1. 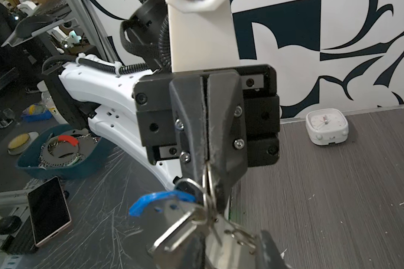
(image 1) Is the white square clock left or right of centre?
Right.

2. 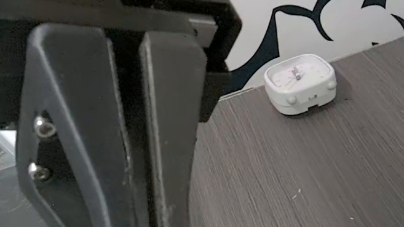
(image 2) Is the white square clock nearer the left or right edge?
Right.

